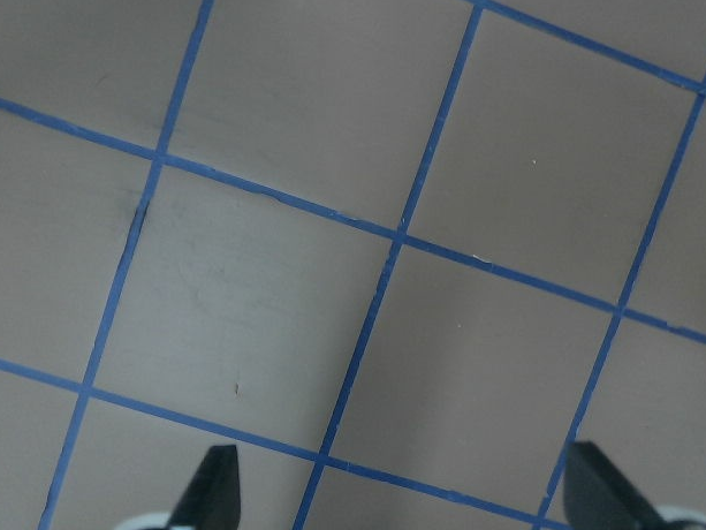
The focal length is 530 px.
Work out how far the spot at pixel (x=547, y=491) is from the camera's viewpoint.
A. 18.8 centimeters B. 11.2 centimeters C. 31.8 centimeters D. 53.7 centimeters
D
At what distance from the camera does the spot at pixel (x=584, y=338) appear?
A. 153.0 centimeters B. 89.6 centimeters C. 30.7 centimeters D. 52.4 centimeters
D
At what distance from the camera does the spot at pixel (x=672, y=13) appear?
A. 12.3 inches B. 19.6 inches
B
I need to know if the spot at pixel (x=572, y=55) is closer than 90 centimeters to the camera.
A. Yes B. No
A
